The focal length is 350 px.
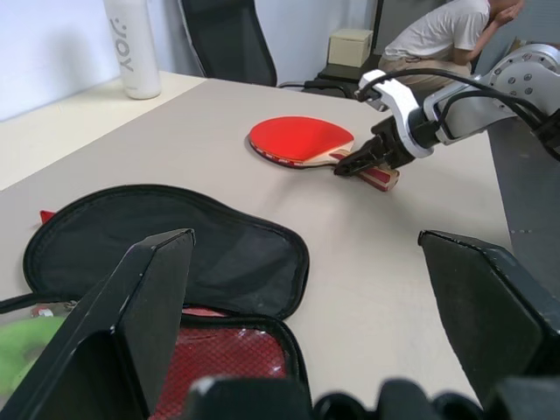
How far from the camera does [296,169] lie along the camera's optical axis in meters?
0.506

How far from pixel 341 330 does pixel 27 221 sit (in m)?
0.370

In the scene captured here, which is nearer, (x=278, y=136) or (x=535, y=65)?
(x=535, y=65)

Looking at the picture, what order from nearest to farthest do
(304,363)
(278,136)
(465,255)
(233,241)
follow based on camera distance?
1. (465,255)
2. (304,363)
3. (233,241)
4. (278,136)

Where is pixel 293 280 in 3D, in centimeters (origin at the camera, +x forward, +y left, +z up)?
(33.3, -1.3, -6.6)

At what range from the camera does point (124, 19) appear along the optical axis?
660 millimetres

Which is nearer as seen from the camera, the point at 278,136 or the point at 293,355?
the point at 293,355

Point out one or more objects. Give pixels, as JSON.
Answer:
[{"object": "person", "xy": [446, 35]}]

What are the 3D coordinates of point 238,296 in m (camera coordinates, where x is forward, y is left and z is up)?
(0.316, 0.038, -0.077)

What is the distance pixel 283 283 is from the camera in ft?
1.087

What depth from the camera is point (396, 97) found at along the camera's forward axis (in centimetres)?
38.9

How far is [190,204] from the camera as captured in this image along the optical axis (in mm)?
415

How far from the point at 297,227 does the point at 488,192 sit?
27.0cm

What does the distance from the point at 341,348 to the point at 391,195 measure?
0.237 meters

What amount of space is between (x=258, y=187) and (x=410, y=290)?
0.760ft

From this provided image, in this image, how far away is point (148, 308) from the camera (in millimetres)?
68

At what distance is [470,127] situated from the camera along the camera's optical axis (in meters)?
0.353

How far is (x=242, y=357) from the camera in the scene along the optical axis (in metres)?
0.258
